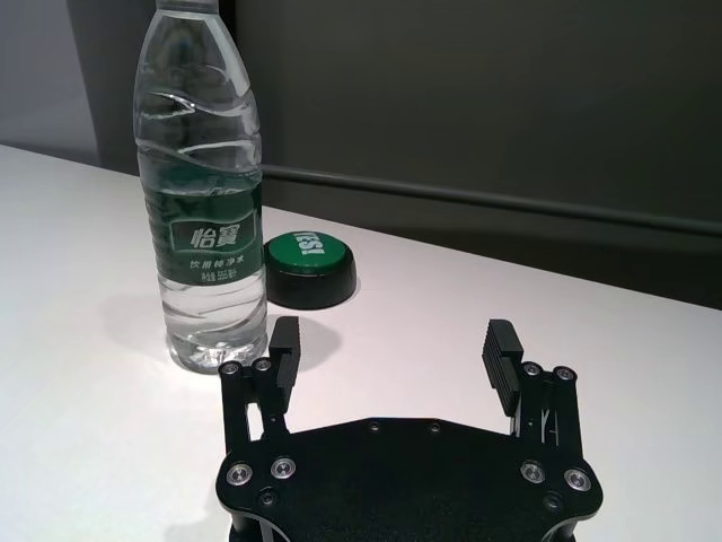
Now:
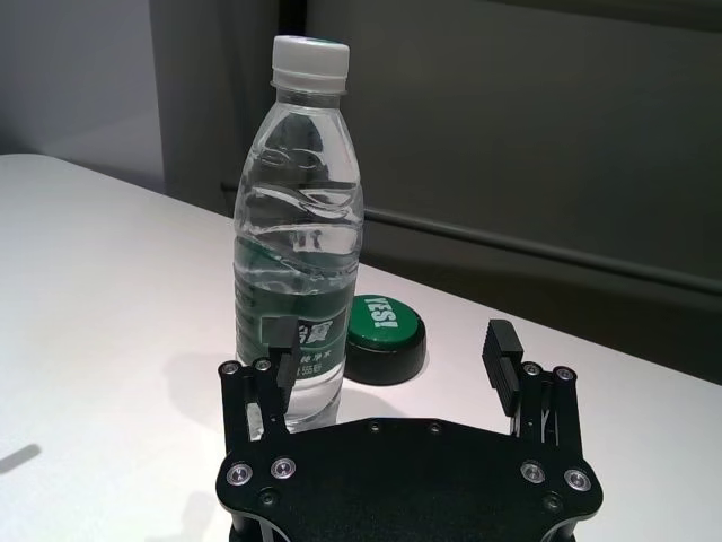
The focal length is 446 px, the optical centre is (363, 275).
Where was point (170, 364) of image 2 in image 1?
[106, 307]
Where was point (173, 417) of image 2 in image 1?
[109, 348]
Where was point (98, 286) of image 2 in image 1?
[31, 249]
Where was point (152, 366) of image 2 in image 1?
[88, 310]
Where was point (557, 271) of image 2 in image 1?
[502, 224]
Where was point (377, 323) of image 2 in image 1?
[304, 251]
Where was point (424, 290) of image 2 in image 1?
[359, 233]
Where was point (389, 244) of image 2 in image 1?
[340, 213]
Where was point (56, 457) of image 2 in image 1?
out of view
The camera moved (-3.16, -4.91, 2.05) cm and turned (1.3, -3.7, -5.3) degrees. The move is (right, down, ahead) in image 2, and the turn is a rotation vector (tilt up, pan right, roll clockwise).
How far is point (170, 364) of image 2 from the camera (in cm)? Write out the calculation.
Match in image 1: (106, 307)
Lens distortion: small
Corrected for the turn = (106, 307) rotated by (-1.3, 3.7, 5.3) degrees = (140, 294)
Shift in y = 294 − 364 = -70 px
Pixels from centre = 294 − 275 = 19 px
Depth = (focal length × move down − pixels from centre × move ahead) ÷ shift = (446 × (-4.91) − 19 × 2.05) ÷ (-70) = (-2189.86 − 38.95) ÷ (-70) = -2228.81 ÷ (-70) = 31.8 cm
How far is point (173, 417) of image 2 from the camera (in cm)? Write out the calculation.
Match in image 1: (109, 348)
Lens distortion: small
Corrected for the turn = (109, 348) rotated by (-1.3, 3.7, 5.3) degrees = (139, 334)
Shift in y = 334 − 417 = -83 px
Pixels from centre = 334 − 275 = 59 px
Depth = (focal length × move down − pixels from centre × move ahead) ÷ shift = (446 × (-4.91) − 59 × 2.05) ÷ (-83) = (-2189.86 − 120.95) ÷ (-83) = -2310.81 ÷ (-83) = 27.8 cm
